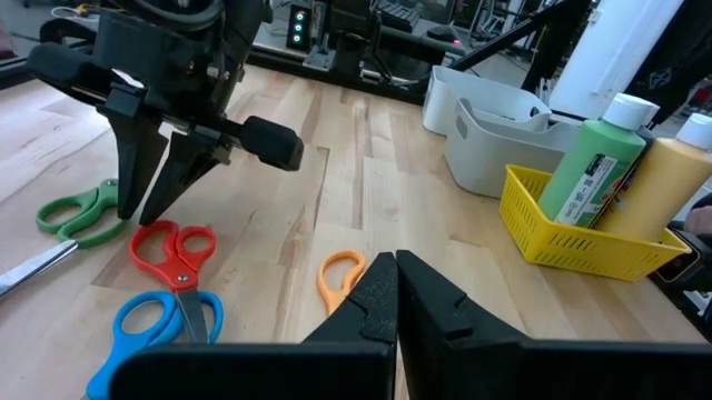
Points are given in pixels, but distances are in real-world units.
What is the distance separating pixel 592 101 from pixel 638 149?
383.6cm

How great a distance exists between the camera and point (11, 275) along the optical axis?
0.684 ft

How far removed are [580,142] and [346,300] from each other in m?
0.307

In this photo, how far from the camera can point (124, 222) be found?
0.265m

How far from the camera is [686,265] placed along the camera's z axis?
13.74 inches

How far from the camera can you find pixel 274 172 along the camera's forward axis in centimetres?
38.1

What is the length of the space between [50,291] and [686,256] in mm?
522

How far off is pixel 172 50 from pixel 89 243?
0.477 feet

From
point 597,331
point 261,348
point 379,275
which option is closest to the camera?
point 261,348

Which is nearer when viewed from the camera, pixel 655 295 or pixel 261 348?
pixel 261 348

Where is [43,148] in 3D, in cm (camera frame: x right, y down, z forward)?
(-28.7, -5.1, 32.4)

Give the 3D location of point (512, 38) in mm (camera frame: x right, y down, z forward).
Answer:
(282, -305, 657)

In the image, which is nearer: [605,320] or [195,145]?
[195,145]

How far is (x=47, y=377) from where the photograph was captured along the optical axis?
0.580ft

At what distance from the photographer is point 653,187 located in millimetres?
308

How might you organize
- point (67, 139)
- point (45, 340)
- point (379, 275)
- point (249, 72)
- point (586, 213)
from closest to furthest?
point (379, 275)
point (45, 340)
point (586, 213)
point (67, 139)
point (249, 72)

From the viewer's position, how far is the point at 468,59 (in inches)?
27.41

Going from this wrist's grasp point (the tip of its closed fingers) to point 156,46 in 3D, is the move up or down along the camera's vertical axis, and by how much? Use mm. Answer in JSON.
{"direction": "up", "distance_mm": 108}

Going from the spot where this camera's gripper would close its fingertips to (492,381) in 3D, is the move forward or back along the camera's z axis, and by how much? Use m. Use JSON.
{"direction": "back", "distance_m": 0.066}

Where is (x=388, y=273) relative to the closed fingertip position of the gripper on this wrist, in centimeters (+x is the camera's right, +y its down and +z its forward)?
(-0.3, -0.2, -2.3)

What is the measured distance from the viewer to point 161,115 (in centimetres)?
25.0

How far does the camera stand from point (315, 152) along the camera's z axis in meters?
0.441

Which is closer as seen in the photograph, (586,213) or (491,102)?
(586,213)

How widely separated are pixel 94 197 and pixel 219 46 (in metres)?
0.156

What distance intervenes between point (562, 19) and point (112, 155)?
72.5 centimetres

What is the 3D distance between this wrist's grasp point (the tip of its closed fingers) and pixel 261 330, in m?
0.148

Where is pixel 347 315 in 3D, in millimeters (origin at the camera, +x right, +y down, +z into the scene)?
(-2, 21, 67)
